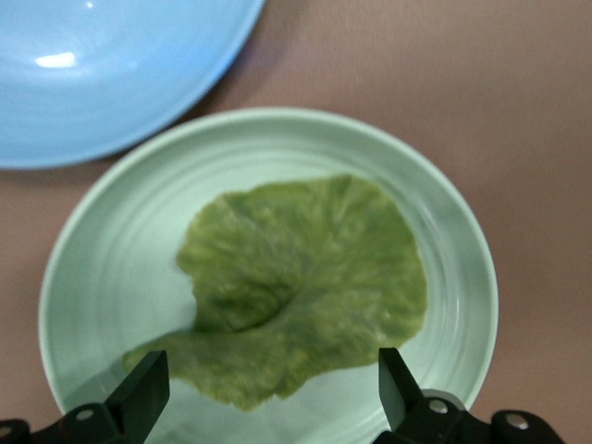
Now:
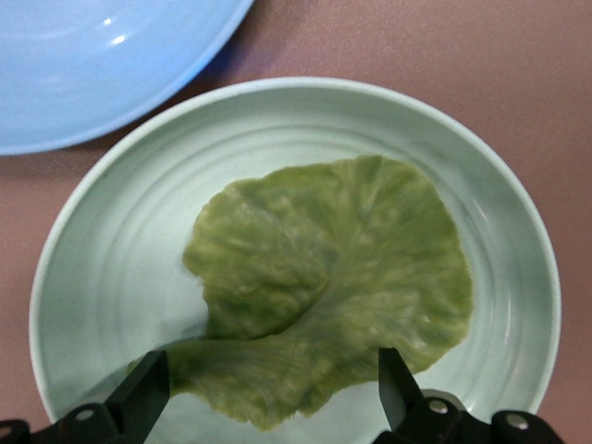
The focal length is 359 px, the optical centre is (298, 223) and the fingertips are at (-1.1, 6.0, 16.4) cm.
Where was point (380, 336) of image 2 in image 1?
[347, 329]
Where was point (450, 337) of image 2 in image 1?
[408, 330]
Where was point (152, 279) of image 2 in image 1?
[147, 276]
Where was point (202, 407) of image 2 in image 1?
[190, 391]
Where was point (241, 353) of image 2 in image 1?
[225, 344]
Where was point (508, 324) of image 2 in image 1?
[456, 320]
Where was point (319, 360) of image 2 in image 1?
[294, 350]
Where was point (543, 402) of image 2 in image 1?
[483, 386]
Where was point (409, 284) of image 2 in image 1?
[373, 285]
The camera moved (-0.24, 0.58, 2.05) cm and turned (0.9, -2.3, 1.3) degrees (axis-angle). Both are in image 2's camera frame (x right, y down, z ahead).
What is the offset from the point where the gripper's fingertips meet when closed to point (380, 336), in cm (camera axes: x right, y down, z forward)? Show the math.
In image 1: (347, 329)
Lens distortion: small, but there's too little parallax to triangulate reliably
Depth: about 14.9 cm
Right of the camera = (x - centre x) * depth / focal length = (380 - 298) * 14.9 / 359 = 3.4 cm
Down from the camera = (y - centre y) * depth / focal length = (336 - 223) * 14.9 / 359 = 4.7 cm
Offset = (right, down, depth) - fingertips = (3.4, 4.7, 14.9) - (-1.1, 6.0, 16.4) = (4.5, -1.3, -1.5) cm
Would closing now pinch that exact spot? maybe
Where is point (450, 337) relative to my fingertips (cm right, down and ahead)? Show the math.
In image 1: (408, 330)
Lens distortion: small
Corrected for the turn = (408, 330) rotated by (-0.9, 2.3, -1.3) degrees = (427, 335)
Parallax in x = 427 - 450 = -23 px
Pixels from centre = 427 - 298 = 129 px
Depth = (focal length * move right - pixels from centre * move ahead) / parallax = (359 * (-0.24) - 129 * 2.05) / (-23) = (-86.16 - 264.45) / (-23) = -350.61 / (-23) = 15.2 cm
Right of the camera = (x - centre x) * depth / focal length = (450 - 298) * 15.2 / 359 = 6.4 cm
Down from the camera = (y - centre y) * depth / focal length = (337 - 223) * 15.2 / 359 = 4.8 cm
Offset = (right, down, depth) - fingertips = (6.4, 4.8, 15.2) - (-1.1, 6.0, 16.4) = (7.5, -1.2, -1.2) cm
Would closing now pinch that exact spot? no
